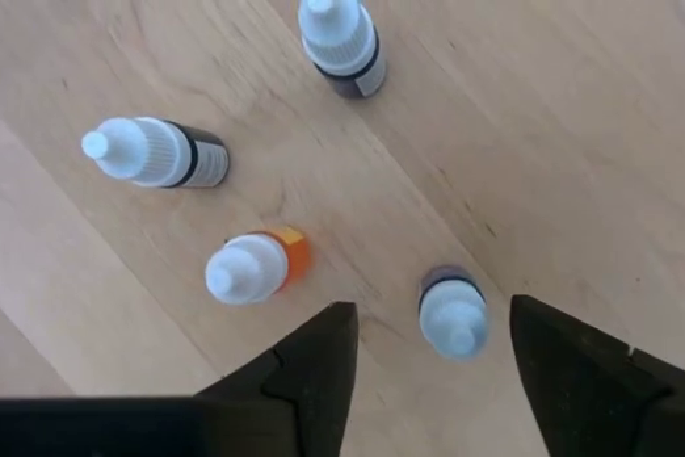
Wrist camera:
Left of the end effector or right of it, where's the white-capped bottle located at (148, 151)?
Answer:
left
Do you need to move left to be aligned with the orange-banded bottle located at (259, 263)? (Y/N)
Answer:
Y.
